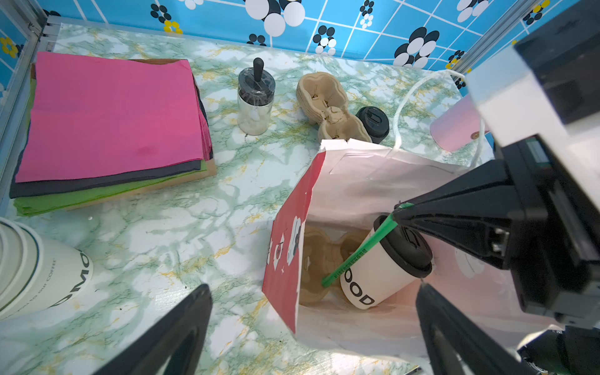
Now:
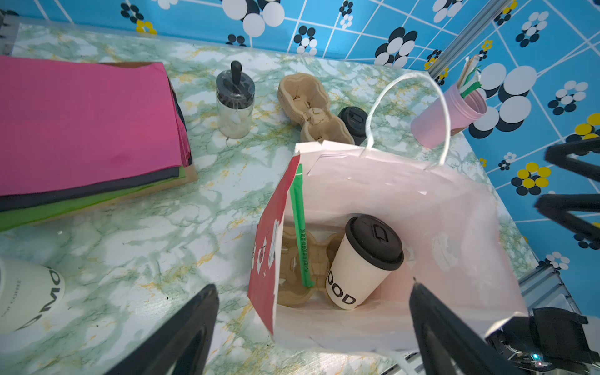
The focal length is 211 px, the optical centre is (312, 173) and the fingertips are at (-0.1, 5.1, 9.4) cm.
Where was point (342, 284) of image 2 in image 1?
[362, 284]
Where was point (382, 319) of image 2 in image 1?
[399, 323]
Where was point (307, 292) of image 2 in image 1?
[322, 291]
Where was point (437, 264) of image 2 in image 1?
[461, 270]
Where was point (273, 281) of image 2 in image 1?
[296, 277]
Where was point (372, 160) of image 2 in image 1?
[398, 161]
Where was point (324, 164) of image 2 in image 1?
[348, 163]
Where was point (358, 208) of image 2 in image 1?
[377, 209]
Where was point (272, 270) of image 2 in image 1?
[292, 266]
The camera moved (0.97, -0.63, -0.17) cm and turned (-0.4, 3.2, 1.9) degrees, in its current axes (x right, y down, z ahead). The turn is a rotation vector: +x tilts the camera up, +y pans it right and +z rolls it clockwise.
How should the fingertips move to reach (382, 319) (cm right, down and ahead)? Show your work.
Same point in image 1: (399, 323)
Lens distortion: small
With the camera's turn undone = (399, 323) rotated by (0.4, -3.2, -1.9) degrees = (390, 315)
Disparity in x = 390 − 382 = 8 px, too small to triangulate
Estimated depth ≈ 23.2 cm
Right of the camera ≈ 7.7 cm
Down from the camera ≈ 15.1 cm
From the fingertips = (right, down, depth) − fingertips = (7.7, 15.1, 23.2) − (-0.1, 5.1, 9.4) = (7.8, 10.0, 13.8) cm
If I closed now, would that point be between the fingertips? no
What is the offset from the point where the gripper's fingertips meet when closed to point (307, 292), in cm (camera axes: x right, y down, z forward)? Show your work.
Same point in image 1: (322, 291)
Lens distortion: small
With the camera's turn undone = (322, 291) rotated by (0.4, -3.2, -1.9) degrees = (314, 289)
Disparity in x = 314 − 307 = 7 px, too small to triangulate
Estimated depth ≈ 32.7 cm
Right of the camera ≈ -0.8 cm
Down from the camera ≈ 17.4 cm
From the fingertips = (right, down, depth) − fingertips = (-0.8, 17.4, 32.7) − (-0.1, 5.1, 9.4) = (-0.7, 12.3, 23.3) cm
If I closed now, would that point be between the fingertips? no
